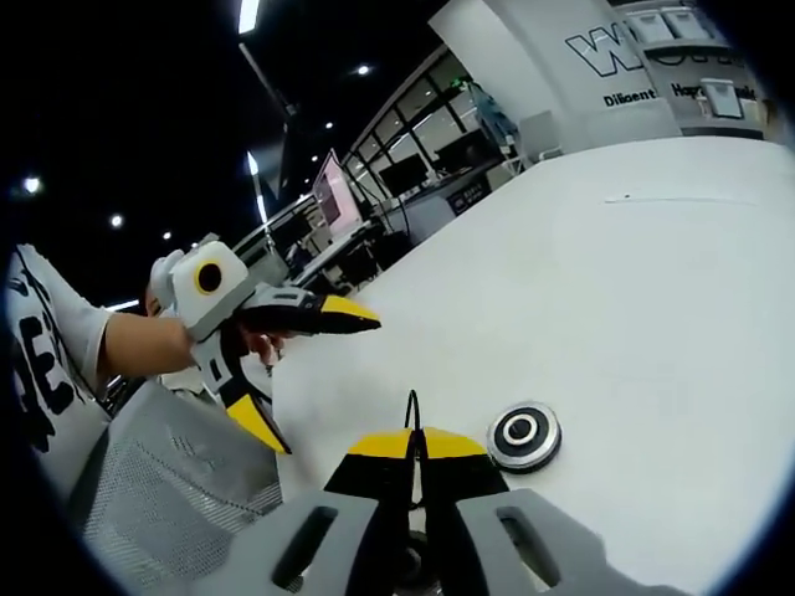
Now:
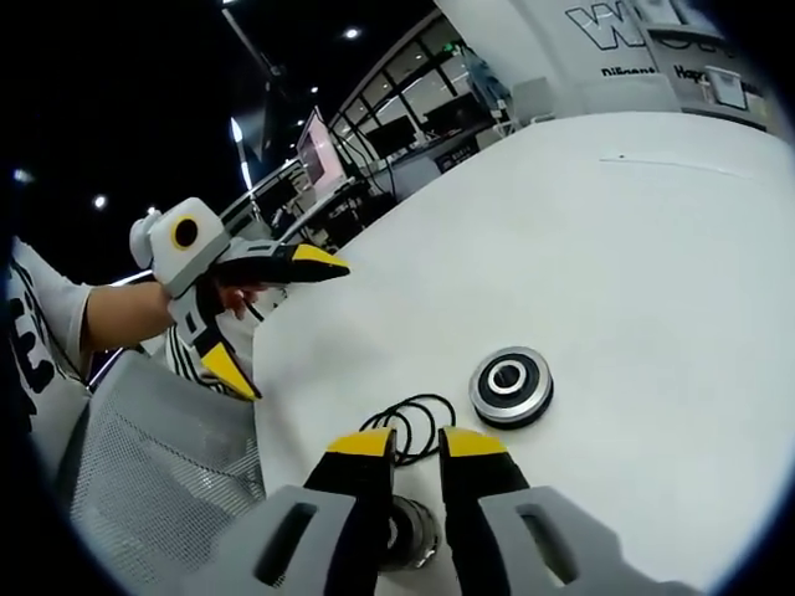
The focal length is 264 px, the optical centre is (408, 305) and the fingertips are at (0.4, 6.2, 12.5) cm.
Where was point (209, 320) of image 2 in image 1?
[234, 368]
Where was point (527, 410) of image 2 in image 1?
[538, 457]
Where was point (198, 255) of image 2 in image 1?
[222, 300]
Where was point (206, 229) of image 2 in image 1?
[231, 274]
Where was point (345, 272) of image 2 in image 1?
[376, 325]
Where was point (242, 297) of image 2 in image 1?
[269, 343]
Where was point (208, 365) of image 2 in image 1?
[234, 416]
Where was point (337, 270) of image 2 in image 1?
[368, 323]
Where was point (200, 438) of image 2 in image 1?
[220, 472]
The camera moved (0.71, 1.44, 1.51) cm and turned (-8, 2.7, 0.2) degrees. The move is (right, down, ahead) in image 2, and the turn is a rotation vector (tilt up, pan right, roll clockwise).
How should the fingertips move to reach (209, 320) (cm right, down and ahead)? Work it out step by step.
Same point in image 1: (234, 368)
Lens distortion: too large to triangulate
Estimated depth ≈ 16.0 cm
Right of the camera ≈ -15.3 cm
Down from the camera ≈ 1.2 cm
Offset = (right, down, depth) − fingertips = (-15.3, 1.2, 16.0) − (0.4, 6.2, 12.5) = (-15.7, -5.0, 3.5) cm
Between the fingers? no
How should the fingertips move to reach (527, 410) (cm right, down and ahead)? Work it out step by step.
Same point in image 1: (538, 457)
Lens distortion: too large to triangulate
Estimated depth ≈ 10.6 cm
Right of the camera ≈ 5.5 cm
Down from the camera ≈ 4.8 cm
Offset = (right, down, depth) − fingertips = (5.5, 4.8, 10.6) − (0.4, 6.2, 12.5) = (5.1, -1.4, -1.9) cm
Between the fingers? no
